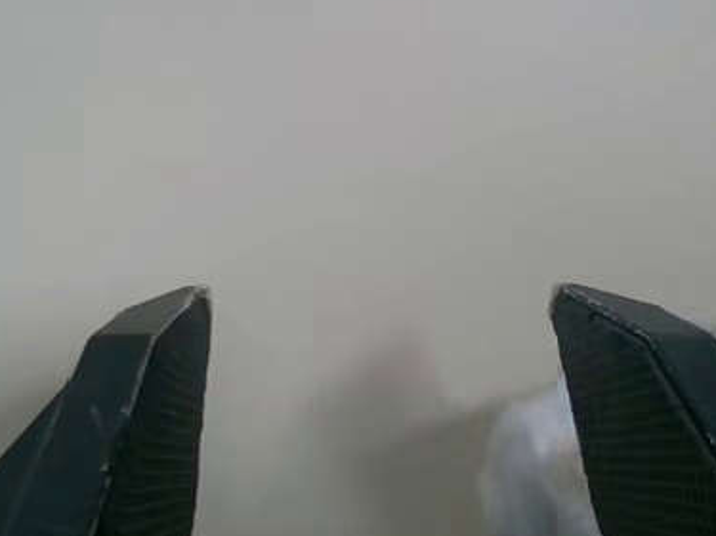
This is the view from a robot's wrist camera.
Operator: depth of the spot at column 113, row 416
[a] 13 cm
[b] 7 cm
Robot: b
Operator: depth of the spot at column 377, row 472
[a] 12 cm
[b] 27 cm
Robot: a
Operator: depth of the spot at column 556, row 306
[a] 4 cm
[b] 7 cm
[c] 3 cm
[d] 11 cm
Robot: d
Operator: depth of the spot at column 606, row 369
[a] 9 cm
[b] 6 cm
Robot: a
Operator: depth of the spot at column 699, row 409
[a] 7 cm
[b] 13 cm
Robot: a
Operator: depth of the spot at column 149, row 386
[a] 7 cm
[b] 12 cm
Robot: a
